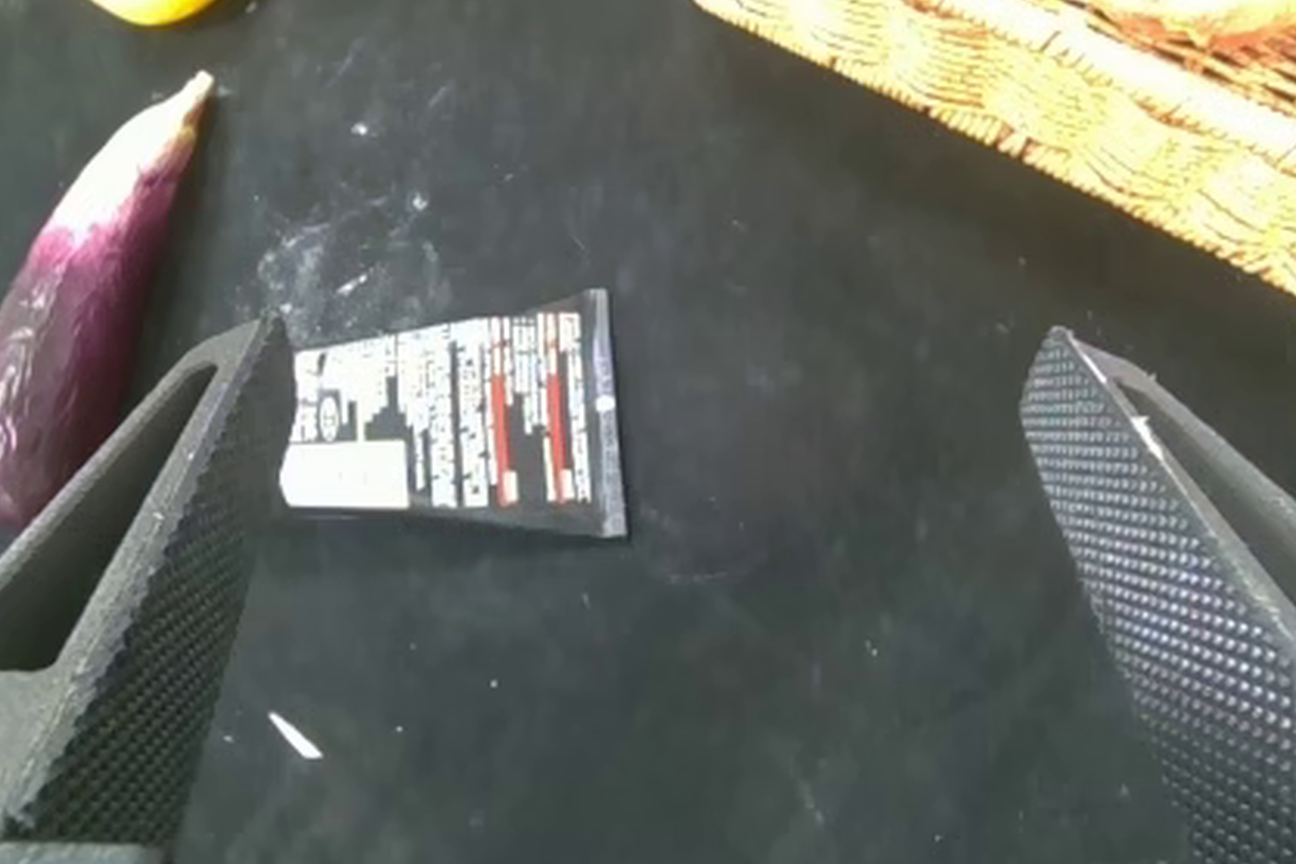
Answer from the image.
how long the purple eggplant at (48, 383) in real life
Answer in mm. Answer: Around 152 mm, longest side.
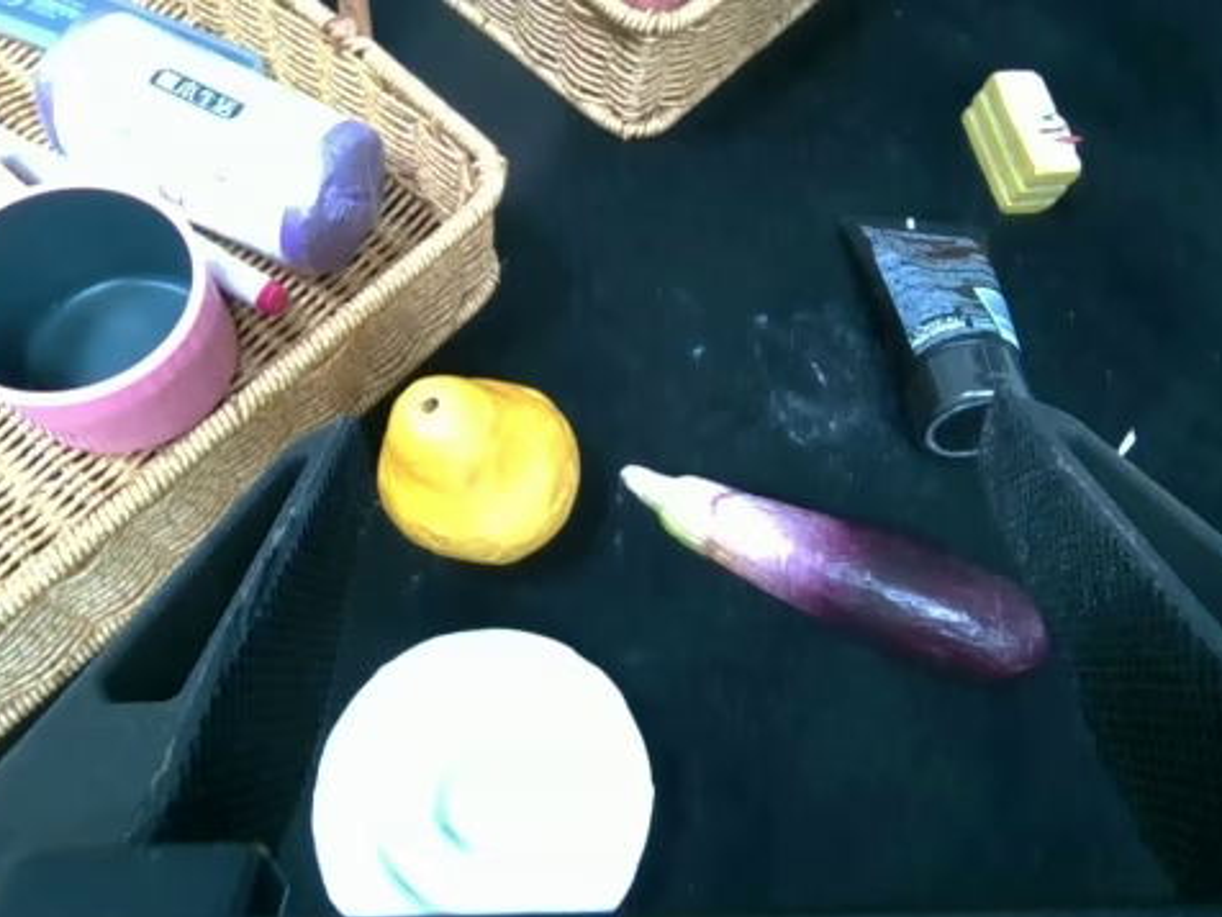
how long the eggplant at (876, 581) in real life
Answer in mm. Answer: Around 171 mm, longest side.
